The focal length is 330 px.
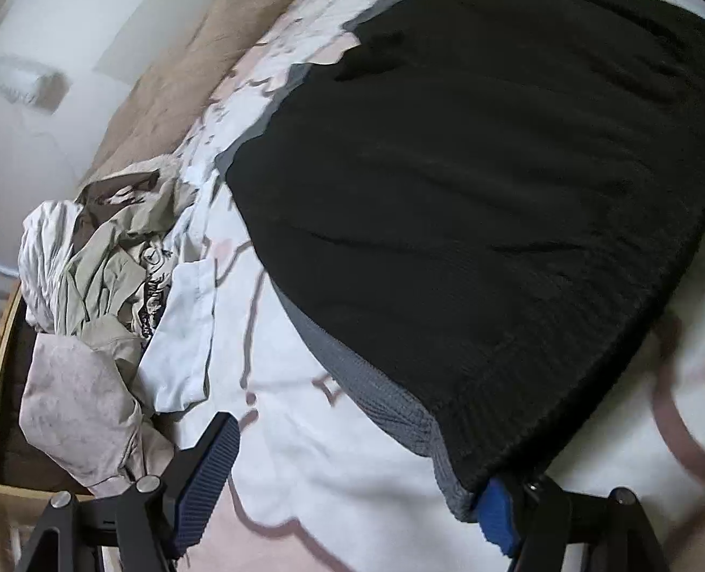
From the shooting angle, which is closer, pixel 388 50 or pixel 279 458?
pixel 279 458

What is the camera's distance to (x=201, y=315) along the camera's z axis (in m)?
0.32

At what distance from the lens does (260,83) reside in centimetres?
47.5

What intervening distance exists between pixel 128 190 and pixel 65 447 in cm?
47.8

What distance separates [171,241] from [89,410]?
246 mm

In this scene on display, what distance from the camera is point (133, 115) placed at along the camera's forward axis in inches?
29.42

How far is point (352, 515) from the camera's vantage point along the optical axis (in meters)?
0.12

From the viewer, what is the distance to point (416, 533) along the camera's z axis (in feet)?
0.33

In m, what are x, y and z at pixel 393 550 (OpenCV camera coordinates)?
(0.018, 0.106, 0.102)

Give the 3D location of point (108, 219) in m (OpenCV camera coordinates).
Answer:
(-0.414, -0.131, 0.449)

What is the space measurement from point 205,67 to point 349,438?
92.0 centimetres

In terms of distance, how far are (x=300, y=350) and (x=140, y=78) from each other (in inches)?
44.09

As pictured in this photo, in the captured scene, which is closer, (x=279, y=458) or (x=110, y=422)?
(x=279, y=458)

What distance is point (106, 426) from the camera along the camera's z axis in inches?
9.76

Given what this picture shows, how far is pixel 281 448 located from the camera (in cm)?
16.9

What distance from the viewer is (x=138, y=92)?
29.27 inches

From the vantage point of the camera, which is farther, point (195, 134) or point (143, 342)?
point (195, 134)

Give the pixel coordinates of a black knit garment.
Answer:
(475, 204)
